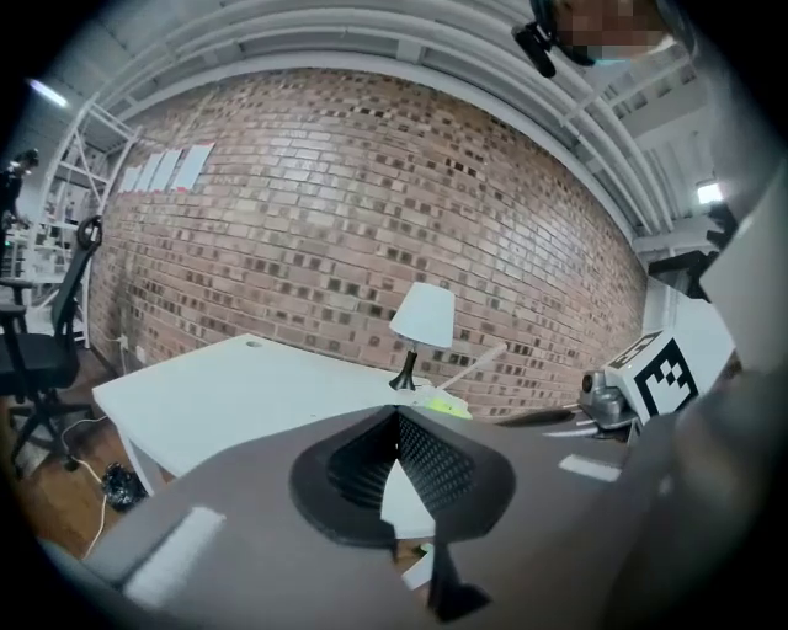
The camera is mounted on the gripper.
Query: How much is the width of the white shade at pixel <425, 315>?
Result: 16.9 centimeters
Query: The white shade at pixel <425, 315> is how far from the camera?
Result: 53.2 centimeters
